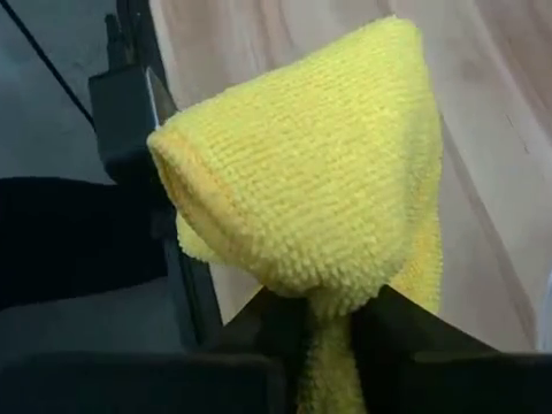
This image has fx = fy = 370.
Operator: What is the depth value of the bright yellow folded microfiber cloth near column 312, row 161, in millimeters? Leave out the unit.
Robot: 78
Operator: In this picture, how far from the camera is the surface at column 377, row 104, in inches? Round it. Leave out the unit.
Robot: 3
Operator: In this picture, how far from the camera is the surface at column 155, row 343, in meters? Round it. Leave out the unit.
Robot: 0.82
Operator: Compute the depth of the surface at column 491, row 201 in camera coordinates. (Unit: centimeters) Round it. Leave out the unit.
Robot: 18
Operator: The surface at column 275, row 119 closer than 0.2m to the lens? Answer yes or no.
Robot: Yes
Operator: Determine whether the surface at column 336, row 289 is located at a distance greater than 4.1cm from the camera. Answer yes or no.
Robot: Yes
